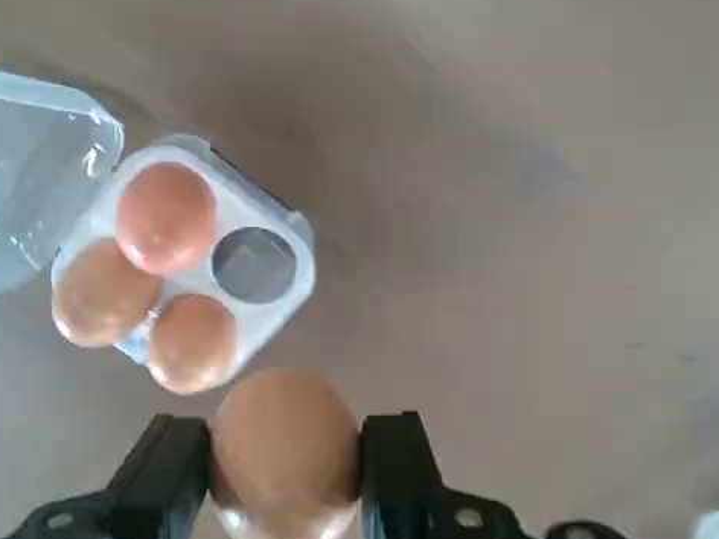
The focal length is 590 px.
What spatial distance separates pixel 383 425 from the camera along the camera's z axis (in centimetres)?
13.0

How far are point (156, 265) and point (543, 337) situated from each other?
0.21m

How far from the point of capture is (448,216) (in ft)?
0.98

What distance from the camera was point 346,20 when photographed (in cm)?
25.5

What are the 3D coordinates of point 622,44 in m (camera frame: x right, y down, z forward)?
(0.116, -0.100, 0.264)

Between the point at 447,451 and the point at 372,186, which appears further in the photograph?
the point at 447,451

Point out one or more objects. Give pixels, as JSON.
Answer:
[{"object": "small tray", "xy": [188, 277]}]

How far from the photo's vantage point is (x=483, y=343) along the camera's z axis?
333mm

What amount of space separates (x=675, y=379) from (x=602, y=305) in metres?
0.07

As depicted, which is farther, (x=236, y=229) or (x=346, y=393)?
(x=346, y=393)

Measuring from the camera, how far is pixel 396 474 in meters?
0.11

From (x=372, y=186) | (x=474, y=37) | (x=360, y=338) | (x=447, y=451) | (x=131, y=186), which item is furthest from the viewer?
(x=447, y=451)

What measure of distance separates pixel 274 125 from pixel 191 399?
0.17 metres

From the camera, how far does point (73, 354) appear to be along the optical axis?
32.9 cm

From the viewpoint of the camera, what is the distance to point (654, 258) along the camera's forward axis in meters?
0.31

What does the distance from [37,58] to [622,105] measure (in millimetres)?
269

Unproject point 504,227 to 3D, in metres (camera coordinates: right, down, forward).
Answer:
(0.073, -0.021, 0.302)

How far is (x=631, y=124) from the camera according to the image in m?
0.28
